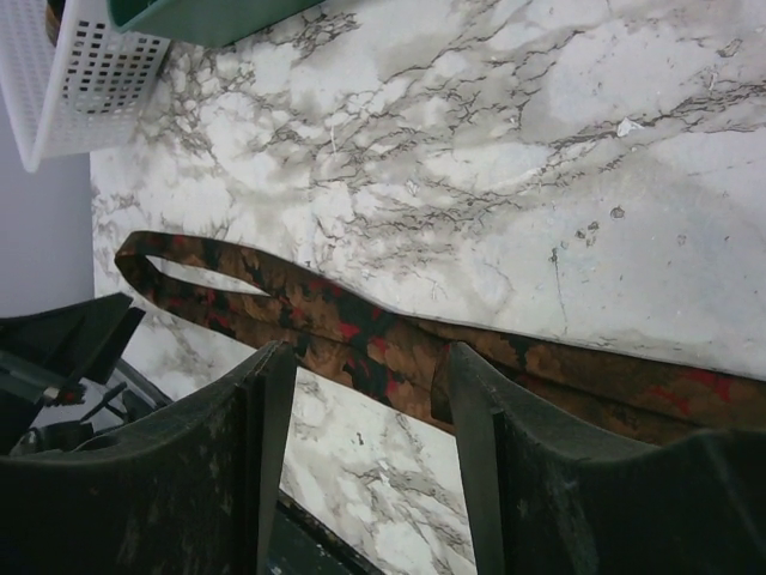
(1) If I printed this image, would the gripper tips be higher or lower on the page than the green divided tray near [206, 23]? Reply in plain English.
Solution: In the image, the gripper tips appear lower than the green divided tray near [206, 23].
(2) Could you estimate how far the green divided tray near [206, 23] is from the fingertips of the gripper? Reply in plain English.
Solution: That's about 12.9 in.
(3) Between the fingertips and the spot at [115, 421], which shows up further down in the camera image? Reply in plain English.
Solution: The spot at [115, 421] is further down in the camera image.
